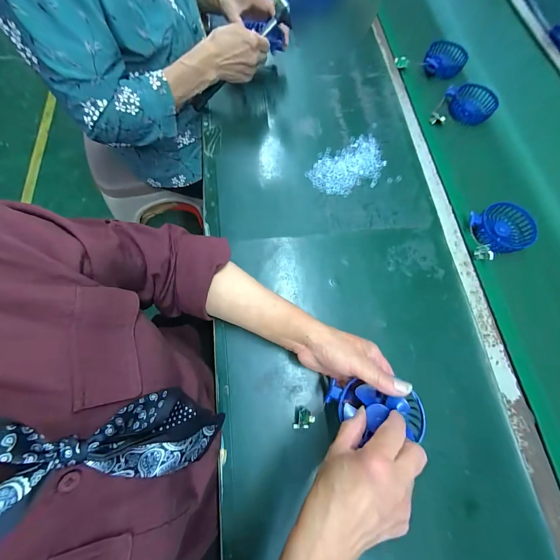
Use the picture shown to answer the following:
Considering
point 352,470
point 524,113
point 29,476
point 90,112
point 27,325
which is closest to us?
point 29,476

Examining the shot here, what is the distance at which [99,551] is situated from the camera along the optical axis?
180 mm

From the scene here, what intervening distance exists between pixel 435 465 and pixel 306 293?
28.4cm

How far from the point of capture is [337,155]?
49.2 cm

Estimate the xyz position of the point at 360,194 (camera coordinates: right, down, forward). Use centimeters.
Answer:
(14.7, -15.6, 47.2)

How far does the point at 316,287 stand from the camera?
0.417 m

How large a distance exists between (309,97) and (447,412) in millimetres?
623

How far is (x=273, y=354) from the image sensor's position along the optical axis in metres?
0.383

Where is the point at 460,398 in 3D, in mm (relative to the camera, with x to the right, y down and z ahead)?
(248, 163, 355)

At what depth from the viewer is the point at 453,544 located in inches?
12.10

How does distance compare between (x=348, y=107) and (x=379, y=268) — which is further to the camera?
(x=348, y=107)

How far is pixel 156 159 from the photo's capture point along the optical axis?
610 mm

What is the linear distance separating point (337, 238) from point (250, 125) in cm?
30.9

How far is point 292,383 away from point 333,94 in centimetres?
58.1

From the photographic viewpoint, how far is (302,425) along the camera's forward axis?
1.103 feet

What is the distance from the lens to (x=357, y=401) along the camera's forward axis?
0.307 metres

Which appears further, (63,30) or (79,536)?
(63,30)

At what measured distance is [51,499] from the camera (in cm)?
17.5

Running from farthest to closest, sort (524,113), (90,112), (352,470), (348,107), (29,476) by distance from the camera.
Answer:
(524,113), (348,107), (90,112), (352,470), (29,476)

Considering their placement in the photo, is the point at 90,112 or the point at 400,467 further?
the point at 90,112

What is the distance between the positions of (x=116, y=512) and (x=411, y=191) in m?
0.575

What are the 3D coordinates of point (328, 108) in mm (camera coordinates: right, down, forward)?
(101, -354, 536)

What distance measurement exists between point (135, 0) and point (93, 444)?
583mm
